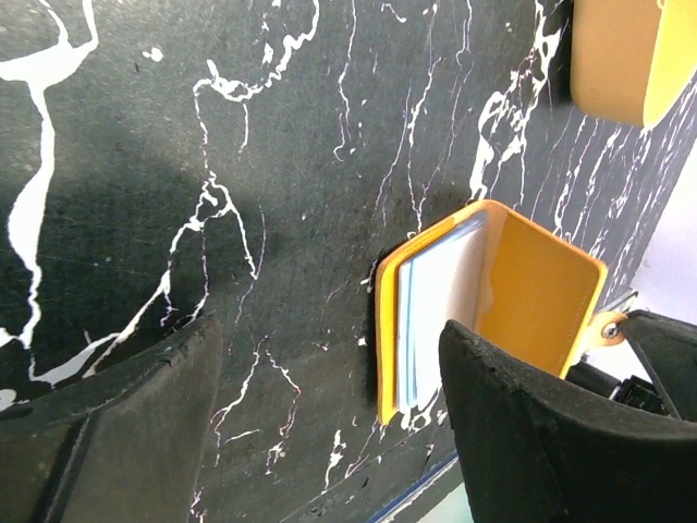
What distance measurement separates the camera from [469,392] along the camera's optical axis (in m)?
0.112

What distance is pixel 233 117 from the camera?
12.9 cm

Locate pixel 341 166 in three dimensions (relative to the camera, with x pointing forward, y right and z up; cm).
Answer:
(16.6, -0.3, 3.3)

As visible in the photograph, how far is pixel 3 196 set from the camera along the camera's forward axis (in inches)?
3.81

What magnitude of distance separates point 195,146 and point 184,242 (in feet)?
0.090

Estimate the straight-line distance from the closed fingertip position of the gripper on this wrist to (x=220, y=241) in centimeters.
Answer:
4.2

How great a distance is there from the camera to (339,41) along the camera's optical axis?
0.474ft

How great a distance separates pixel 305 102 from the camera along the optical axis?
14.4cm

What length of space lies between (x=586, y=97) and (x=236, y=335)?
0.739 ft

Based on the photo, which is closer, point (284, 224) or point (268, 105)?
point (268, 105)

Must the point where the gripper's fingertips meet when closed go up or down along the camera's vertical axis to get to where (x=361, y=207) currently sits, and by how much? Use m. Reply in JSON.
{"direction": "up", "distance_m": 0.040}

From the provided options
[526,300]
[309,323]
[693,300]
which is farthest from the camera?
[693,300]

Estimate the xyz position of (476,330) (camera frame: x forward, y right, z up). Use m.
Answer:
(0.274, 0.074, -0.040)

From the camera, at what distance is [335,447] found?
0.803ft

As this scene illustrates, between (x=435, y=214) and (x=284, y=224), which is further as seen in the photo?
(x=435, y=214)

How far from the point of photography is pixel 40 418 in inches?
2.56

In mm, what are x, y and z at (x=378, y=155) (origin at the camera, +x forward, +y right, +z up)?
(178, 11, 40)

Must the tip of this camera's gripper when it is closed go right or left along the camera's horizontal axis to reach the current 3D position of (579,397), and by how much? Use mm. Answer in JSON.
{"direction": "right", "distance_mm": 48}

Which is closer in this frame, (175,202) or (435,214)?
(175,202)

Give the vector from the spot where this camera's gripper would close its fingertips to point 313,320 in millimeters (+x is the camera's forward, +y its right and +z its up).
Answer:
(40, -8, -5)

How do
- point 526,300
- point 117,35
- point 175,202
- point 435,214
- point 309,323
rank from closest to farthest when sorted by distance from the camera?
point 117,35
point 175,202
point 309,323
point 435,214
point 526,300

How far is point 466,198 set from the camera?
9.44 inches

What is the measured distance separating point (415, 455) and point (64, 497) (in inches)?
12.19

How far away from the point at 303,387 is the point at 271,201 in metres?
0.091

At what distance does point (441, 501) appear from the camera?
1.383 feet

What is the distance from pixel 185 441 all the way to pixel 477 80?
18.1cm

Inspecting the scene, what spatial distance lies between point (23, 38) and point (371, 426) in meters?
0.235
